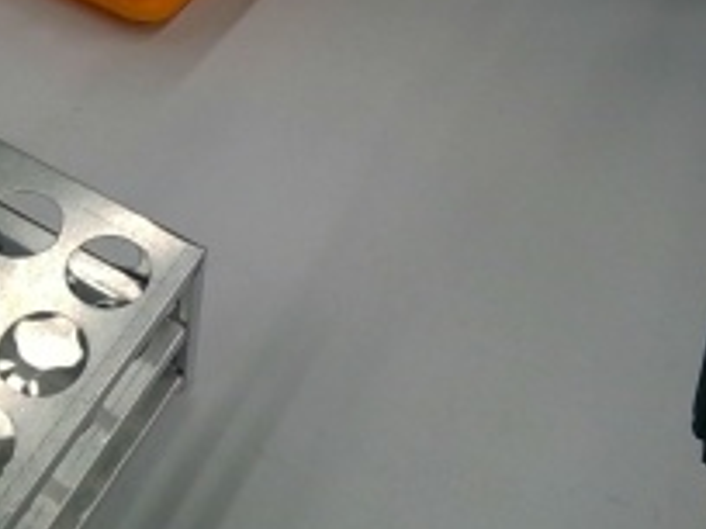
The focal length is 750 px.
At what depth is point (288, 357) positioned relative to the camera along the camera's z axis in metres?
0.24

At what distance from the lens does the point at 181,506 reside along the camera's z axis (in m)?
0.21

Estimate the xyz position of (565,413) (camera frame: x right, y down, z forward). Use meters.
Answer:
(0.068, 0.048, 0.257)

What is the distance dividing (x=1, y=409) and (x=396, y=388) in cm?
13.4

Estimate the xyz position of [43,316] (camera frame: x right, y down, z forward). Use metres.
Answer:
(-0.065, 0.011, 0.153)

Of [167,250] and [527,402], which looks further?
[527,402]

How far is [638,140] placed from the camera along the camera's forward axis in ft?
1.09

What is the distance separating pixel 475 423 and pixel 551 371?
0.04m

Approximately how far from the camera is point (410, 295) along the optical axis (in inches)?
10.46

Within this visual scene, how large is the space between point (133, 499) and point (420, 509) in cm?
8.4

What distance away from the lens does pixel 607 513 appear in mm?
242

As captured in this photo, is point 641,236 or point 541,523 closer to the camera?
point 541,523

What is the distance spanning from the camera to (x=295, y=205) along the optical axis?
27.4cm

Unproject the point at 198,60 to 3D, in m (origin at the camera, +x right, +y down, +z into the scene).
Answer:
(-0.063, -0.083, 0.299)

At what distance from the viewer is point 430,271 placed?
0.895 ft

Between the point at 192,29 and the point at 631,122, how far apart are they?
0.630 ft

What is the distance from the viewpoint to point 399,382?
0.813 ft

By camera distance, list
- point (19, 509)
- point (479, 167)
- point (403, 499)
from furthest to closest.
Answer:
point (479, 167), point (403, 499), point (19, 509)

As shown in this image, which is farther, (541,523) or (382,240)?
(382,240)

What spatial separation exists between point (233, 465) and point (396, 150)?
0.14m

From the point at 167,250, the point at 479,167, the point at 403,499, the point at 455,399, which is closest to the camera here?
the point at 167,250

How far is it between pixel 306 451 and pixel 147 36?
0.18 m

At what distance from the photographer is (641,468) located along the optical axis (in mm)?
253
